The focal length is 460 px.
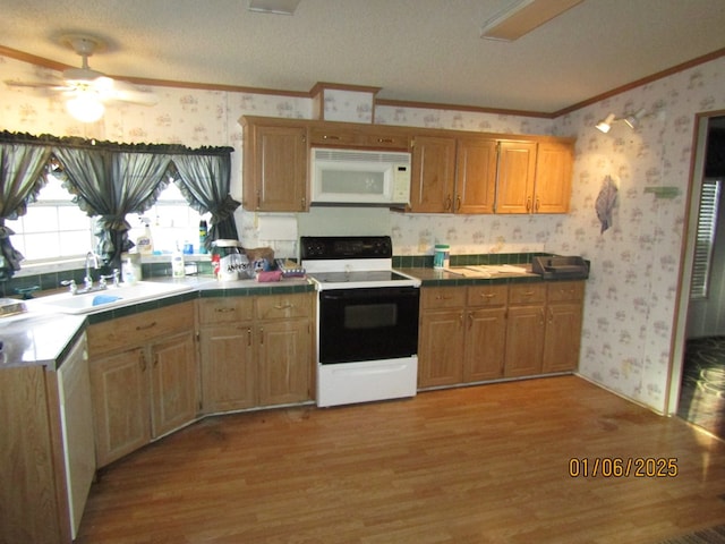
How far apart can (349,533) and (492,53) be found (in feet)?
9.15

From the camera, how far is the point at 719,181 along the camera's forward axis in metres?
4.85

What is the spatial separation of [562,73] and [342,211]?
191 cm

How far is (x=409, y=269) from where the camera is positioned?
162 inches

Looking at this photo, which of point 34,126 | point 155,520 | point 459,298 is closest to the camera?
point 155,520

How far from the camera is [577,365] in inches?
163

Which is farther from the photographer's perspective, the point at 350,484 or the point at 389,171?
the point at 389,171

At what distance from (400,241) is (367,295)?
967 mm

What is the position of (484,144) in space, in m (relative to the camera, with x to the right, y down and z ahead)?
(1.03, -1.07, 3.87)

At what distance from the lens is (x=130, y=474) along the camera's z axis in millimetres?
2529

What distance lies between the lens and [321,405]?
10.9ft

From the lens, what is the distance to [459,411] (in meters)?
3.37

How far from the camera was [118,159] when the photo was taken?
3.28 m

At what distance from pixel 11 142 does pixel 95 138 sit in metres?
0.60

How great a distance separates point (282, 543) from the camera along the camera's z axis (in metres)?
2.05

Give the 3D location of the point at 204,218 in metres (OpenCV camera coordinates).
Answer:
(-1.27, -0.43, 3.68)

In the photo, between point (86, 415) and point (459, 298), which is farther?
point (459, 298)

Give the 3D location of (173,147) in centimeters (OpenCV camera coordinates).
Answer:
(-140, -92, 341)

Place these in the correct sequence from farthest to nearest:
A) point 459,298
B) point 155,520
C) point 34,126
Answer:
1. point 459,298
2. point 34,126
3. point 155,520

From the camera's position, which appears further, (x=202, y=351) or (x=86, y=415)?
(x=202, y=351)

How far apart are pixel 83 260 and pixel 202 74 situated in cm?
155

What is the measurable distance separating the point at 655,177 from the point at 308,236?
8.72ft

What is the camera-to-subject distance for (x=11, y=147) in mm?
2703
